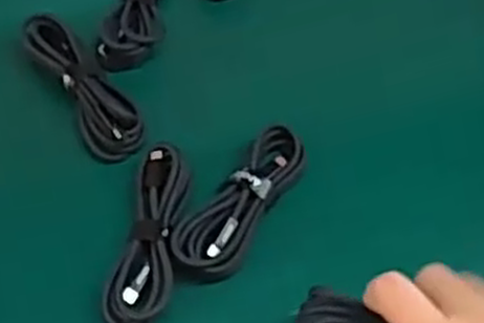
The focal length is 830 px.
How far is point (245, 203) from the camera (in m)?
0.46
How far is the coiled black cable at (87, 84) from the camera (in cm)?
50.4
